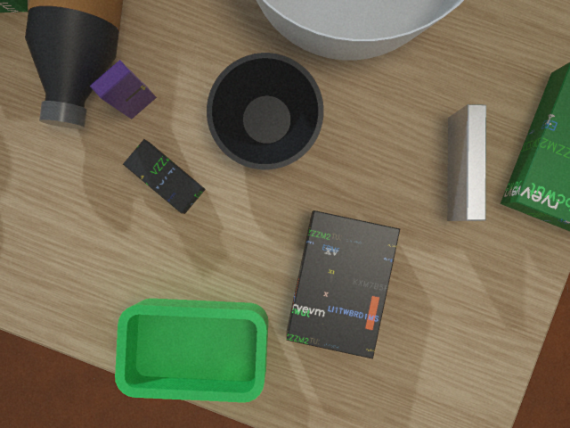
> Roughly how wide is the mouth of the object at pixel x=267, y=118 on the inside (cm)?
7cm
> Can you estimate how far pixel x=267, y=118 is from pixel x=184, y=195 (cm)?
9cm
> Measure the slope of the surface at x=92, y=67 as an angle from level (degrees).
65 degrees
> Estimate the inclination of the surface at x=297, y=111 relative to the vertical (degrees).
35 degrees
